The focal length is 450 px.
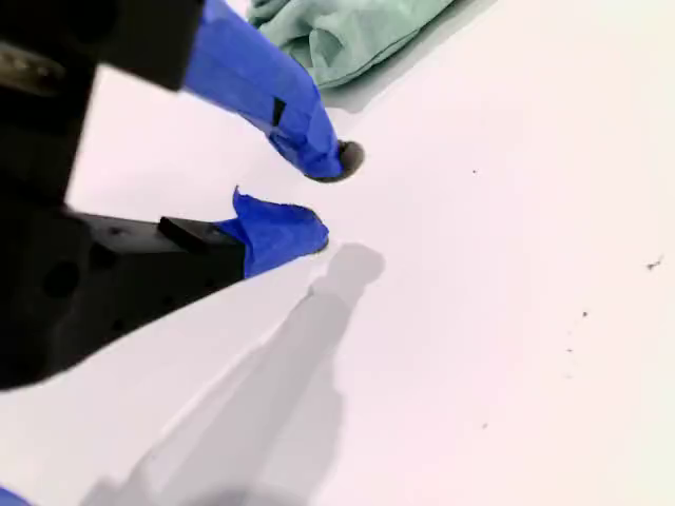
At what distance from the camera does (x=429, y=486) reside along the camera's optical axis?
0.356 feet

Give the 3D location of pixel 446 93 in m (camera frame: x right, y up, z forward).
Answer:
(0.039, 0.075, 0.207)

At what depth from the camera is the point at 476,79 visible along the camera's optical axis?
20.6 cm

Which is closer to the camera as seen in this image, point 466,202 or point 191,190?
point 466,202

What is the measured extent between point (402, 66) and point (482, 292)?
15.6 cm

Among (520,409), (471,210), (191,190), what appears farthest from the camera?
(191,190)

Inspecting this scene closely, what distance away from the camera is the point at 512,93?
7.49 inches

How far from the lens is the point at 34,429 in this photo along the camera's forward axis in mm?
168

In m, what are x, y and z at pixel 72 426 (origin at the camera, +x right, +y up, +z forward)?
(-0.100, -0.070, 0.162)

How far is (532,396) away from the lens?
11.2 centimetres

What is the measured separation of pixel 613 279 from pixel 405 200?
7.6 cm

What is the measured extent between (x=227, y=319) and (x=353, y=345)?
5.5cm

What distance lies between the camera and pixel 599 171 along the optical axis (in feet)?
0.484

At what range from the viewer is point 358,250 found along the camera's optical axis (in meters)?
0.166

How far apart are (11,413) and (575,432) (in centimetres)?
19.8

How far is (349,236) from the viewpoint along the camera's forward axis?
172 mm

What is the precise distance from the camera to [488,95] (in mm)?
195

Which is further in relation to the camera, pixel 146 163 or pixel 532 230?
pixel 146 163

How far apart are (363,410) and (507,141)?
0.387 ft

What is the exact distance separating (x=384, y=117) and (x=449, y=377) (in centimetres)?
14.0

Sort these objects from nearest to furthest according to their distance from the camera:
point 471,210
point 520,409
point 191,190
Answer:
point 520,409, point 471,210, point 191,190

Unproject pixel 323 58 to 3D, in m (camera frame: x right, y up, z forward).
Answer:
(-0.019, 0.105, 0.237)
